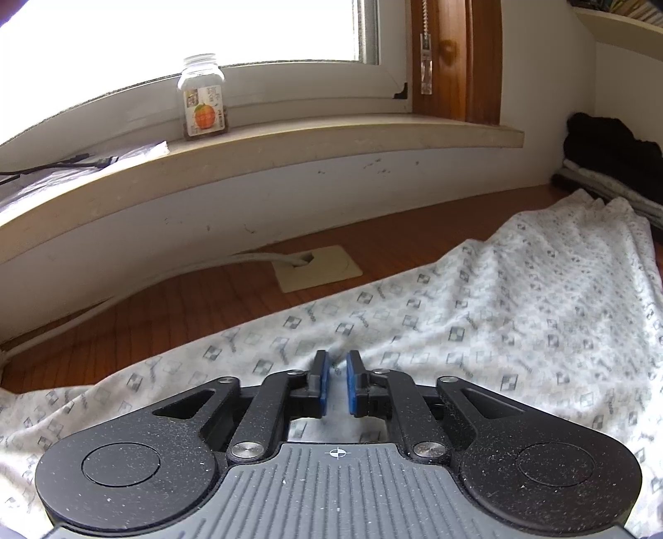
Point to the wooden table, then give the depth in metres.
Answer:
[187, 303], 0.223 metres

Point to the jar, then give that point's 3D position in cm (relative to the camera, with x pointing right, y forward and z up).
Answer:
[204, 100], at (-12.0, 22.6, 16.4)

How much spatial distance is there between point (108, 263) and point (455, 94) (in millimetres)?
439

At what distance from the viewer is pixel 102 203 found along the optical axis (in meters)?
0.164

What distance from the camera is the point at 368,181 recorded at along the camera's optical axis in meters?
0.320

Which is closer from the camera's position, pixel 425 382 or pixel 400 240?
pixel 425 382

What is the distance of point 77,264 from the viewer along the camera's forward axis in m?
0.198

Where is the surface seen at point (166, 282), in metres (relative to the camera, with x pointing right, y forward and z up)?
(-0.153, 0.248, 0.001)

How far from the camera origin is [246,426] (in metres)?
0.068

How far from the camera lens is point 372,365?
0.162m

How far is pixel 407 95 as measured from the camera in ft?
1.283

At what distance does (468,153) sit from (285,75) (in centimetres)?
25.9

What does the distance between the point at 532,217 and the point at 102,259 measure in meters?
0.462

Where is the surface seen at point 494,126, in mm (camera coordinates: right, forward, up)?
(207, 337, 207)

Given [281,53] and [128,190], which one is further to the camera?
[281,53]

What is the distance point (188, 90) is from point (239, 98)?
0.261 ft

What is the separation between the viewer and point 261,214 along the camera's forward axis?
0.278 metres

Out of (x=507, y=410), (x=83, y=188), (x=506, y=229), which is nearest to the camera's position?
(x=507, y=410)

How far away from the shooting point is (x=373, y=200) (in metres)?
0.335
